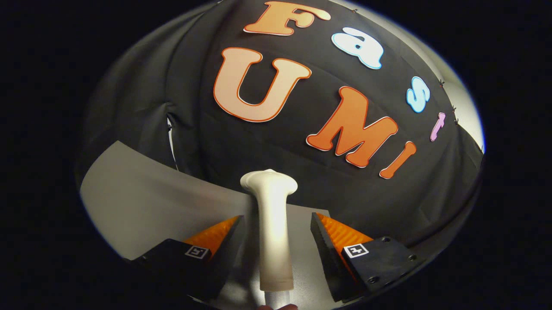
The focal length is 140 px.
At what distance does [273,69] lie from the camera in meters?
0.350

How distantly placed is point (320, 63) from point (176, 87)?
52.2 centimetres

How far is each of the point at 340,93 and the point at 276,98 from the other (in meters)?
0.215

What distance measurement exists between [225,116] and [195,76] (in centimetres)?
22.8

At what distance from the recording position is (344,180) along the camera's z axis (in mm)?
601

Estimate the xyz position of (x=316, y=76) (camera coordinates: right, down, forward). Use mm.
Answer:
(118, -302, 358)

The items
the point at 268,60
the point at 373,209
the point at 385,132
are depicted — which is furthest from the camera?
the point at 373,209

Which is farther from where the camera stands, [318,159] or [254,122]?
[318,159]

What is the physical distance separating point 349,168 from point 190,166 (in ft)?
2.349

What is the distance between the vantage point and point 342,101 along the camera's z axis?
1.306ft

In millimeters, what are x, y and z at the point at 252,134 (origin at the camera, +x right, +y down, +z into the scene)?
(-94, -109, 500)

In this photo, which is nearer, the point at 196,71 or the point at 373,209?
the point at 196,71

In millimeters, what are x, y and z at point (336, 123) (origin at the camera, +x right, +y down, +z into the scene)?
(199, -149, 447)

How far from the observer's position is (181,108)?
1.400 feet

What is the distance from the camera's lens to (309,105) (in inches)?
16.54

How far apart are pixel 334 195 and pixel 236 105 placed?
0.645 metres

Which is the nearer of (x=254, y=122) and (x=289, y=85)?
(x=289, y=85)

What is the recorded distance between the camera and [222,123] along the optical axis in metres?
0.483

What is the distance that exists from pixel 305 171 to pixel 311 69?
0.447m

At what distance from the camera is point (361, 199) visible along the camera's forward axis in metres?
0.688

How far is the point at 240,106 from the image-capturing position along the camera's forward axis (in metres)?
0.432

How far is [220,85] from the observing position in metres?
0.382

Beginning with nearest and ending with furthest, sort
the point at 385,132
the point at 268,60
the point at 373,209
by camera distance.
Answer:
1. the point at 268,60
2. the point at 385,132
3. the point at 373,209
